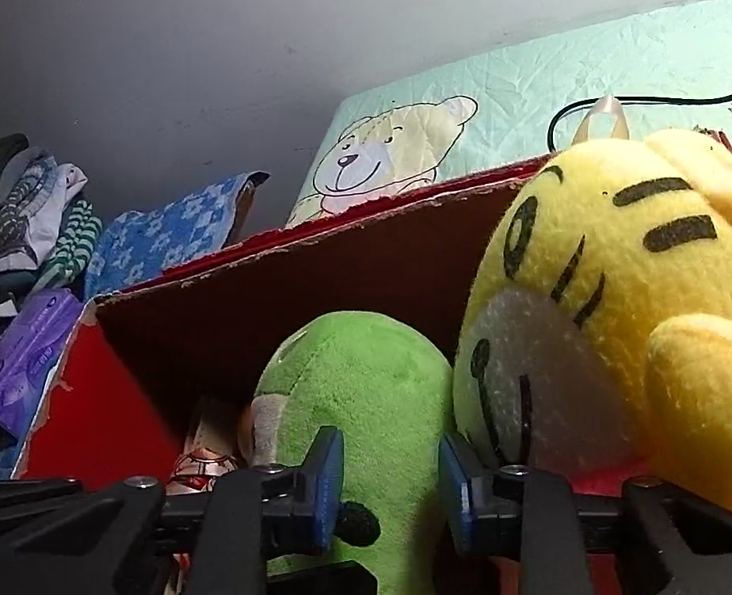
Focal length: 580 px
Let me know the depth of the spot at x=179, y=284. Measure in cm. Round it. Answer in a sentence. Seen from the camera, the spot at x=179, y=284 lies at a depth of 26 centimetres.
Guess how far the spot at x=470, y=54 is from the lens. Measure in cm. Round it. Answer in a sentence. The estimated depth of the spot at x=470, y=54 from the camera is 57 centimetres.
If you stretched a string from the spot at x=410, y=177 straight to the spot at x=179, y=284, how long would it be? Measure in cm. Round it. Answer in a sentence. Measured point to point, the spot at x=410, y=177 and the spot at x=179, y=284 are 25 centimetres apart.
